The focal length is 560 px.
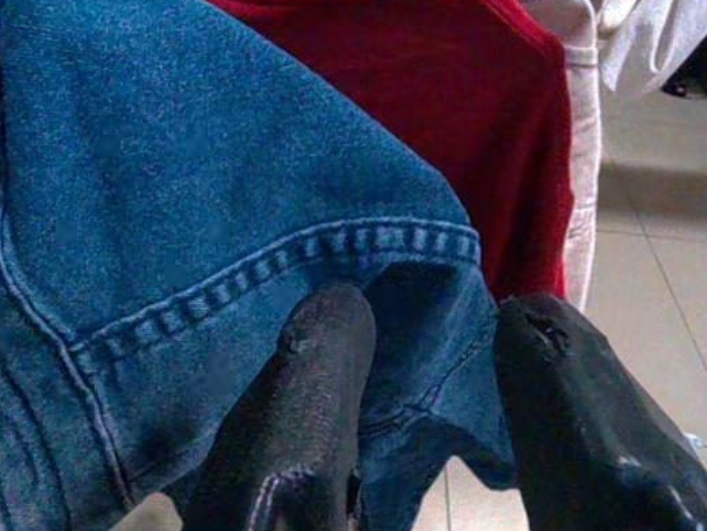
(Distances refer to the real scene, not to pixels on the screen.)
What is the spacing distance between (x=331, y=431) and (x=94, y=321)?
3.98 inches

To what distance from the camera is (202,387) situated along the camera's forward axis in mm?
160

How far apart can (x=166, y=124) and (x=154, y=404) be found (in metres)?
0.077

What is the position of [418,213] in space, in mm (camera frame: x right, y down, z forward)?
(18, -14, 154)

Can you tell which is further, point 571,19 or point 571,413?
point 571,19

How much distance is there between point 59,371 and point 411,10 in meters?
0.171

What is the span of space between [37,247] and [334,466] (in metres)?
0.105

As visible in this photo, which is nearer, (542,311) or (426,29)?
(542,311)

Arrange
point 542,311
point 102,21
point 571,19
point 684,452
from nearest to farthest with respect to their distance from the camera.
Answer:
point 684,452
point 542,311
point 102,21
point 571,19

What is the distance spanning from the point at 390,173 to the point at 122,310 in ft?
0.258

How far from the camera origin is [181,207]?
0.143 m

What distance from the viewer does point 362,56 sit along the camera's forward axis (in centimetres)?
22.0

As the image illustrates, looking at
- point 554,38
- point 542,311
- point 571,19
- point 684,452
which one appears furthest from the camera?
point 571,19

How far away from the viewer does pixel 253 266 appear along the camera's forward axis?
15.3 centimetres

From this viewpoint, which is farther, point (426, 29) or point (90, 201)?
point (426, 29)

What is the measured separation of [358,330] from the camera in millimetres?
87

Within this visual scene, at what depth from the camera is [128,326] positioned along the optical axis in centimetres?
14.6

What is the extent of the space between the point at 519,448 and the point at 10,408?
0.127 meters

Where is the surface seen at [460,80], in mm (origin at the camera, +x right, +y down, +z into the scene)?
(44, -75, 222)

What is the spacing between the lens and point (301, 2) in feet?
0.698

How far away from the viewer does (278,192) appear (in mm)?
150

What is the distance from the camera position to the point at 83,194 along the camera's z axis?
134 mm

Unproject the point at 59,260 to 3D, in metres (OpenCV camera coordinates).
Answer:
(-0.070, -0.001, 0.136)
